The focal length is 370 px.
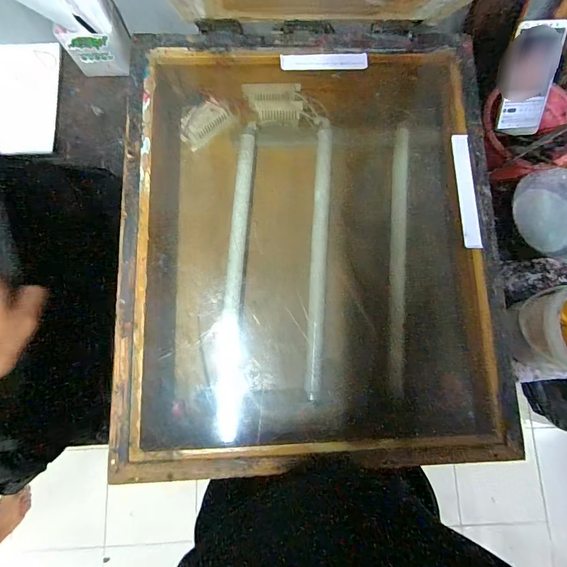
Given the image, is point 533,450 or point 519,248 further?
point 533,450

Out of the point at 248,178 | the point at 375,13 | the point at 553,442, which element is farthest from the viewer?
the point at 553,442

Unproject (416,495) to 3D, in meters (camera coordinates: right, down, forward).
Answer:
(0.132, 0.209, 0.378)

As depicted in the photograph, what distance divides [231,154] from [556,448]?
143.1 cm

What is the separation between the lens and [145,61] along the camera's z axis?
1.681ft

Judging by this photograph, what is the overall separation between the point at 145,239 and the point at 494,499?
1.411 metres

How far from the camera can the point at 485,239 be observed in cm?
49.2

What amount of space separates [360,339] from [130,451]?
0.340 meters

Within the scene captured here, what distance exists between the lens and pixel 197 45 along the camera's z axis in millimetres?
519

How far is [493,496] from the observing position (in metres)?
1.267

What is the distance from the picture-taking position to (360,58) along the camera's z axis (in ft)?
1.679

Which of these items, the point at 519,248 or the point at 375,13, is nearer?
the point at 375,13

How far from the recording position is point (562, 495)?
1279mm

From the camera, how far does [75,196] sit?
0.619 metres

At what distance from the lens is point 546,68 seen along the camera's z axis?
51.4 centimetres

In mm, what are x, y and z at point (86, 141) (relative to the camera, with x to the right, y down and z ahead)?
(-358, -261, 664)

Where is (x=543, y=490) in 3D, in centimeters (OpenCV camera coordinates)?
(87.8, 69.2, 127.1)

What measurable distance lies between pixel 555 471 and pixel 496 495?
0.749ft

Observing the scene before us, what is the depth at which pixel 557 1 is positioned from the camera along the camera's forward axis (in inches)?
21.46

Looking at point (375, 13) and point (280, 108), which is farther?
point (280, 108)

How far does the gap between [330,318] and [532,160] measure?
1.245 ft

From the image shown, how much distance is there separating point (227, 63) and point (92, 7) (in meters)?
0.241

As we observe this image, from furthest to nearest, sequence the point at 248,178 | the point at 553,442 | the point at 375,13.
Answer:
the point at 553,442
the point at 248,178
the point at 375,13
